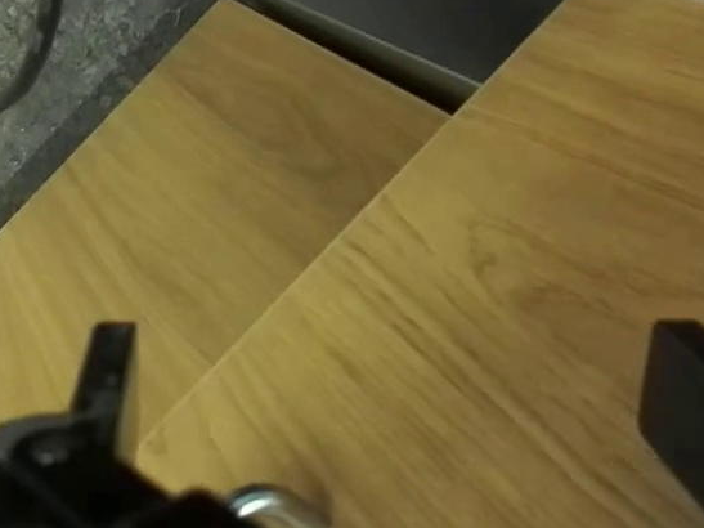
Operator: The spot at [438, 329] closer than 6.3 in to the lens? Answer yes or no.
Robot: no
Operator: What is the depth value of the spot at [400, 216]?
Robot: roughly 11.4 in
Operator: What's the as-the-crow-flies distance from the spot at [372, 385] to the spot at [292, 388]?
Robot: roughly 1.1 in
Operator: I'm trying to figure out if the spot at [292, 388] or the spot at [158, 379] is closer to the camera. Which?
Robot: the spot at [292, 388]
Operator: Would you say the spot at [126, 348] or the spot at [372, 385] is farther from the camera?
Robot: the spot at [372, 385]
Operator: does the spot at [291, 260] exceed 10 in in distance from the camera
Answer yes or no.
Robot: yes
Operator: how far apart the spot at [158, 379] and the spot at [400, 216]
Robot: roughly 14.0 in
